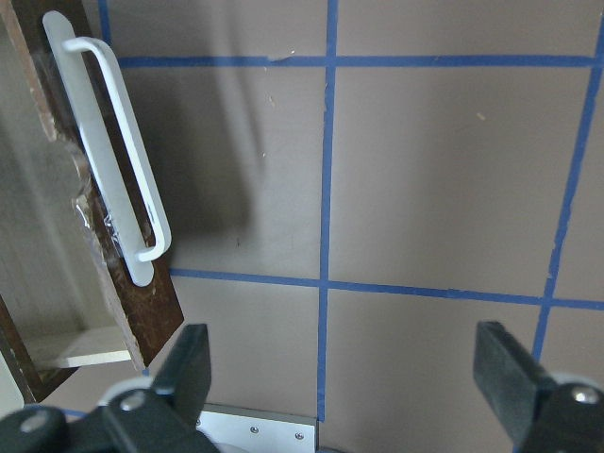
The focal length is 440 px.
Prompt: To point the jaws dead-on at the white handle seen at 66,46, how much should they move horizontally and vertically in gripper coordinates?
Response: 18.5 cm to the left and 13.0 cm up.

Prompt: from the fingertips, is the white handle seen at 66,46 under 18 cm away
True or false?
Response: False.

